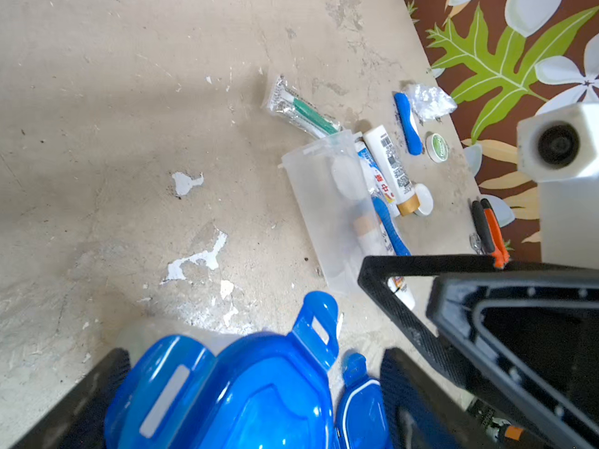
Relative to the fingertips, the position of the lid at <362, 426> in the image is lower.
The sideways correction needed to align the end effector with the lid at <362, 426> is 10.5 cm right.
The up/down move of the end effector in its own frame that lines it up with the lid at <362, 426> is 25.8 cm down.
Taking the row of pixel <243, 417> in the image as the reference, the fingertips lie above it.
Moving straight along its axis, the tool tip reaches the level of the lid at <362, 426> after 12.0 cm.
